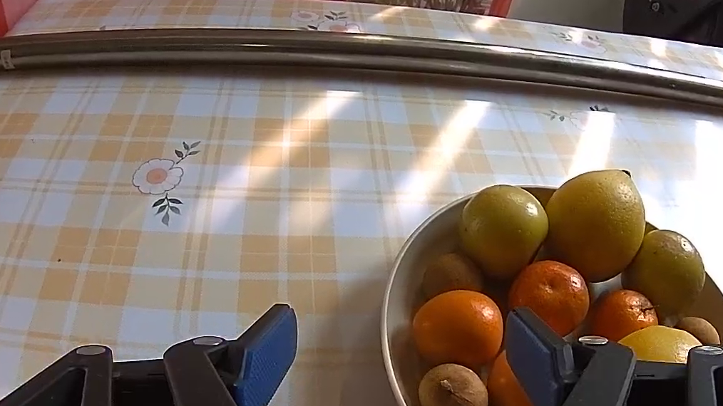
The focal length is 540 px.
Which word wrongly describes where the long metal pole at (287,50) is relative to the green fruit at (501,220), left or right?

right

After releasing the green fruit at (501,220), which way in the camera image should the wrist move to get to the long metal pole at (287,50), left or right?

left

